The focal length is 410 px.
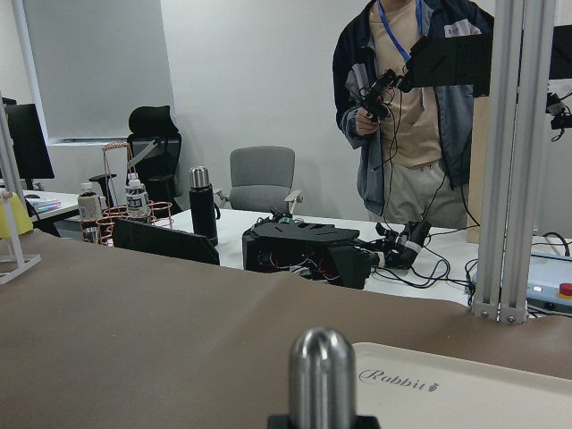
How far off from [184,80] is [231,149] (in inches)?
24.61

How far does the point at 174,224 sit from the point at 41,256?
55.6 centimetres

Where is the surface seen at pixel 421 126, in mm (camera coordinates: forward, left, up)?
(1441, -468, 302)

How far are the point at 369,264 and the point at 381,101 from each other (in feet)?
1.942

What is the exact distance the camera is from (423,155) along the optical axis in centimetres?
147.4

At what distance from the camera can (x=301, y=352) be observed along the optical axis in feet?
0.458

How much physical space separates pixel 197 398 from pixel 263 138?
8.387ft

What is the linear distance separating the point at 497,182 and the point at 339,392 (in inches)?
18.97

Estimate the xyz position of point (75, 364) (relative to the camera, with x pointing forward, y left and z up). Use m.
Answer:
(0.548, 0.281, -0.201)

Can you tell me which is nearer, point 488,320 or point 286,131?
point 488,320

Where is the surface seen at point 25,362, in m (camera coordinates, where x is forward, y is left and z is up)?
(0.557, 0.354, -0.202)

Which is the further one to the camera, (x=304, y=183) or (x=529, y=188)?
(x=304, y=183)

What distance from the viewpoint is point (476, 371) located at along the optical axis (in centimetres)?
47.5

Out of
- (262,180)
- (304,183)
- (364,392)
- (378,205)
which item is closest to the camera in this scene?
(364,392)

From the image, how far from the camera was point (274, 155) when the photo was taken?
259.4 cm

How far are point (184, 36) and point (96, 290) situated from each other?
2.654m

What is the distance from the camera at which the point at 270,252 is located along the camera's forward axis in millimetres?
993

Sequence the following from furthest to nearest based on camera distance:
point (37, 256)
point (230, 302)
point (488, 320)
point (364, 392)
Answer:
1. point (37, 256)
2. point (230, 302)
3. point (488, 320)
4. point (364, 392)

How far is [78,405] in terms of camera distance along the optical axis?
0.471m

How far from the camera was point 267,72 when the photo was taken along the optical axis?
9.075ft

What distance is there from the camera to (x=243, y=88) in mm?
2880

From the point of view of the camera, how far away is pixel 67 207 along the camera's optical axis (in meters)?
1.893

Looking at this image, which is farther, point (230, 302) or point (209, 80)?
point (209, 80)
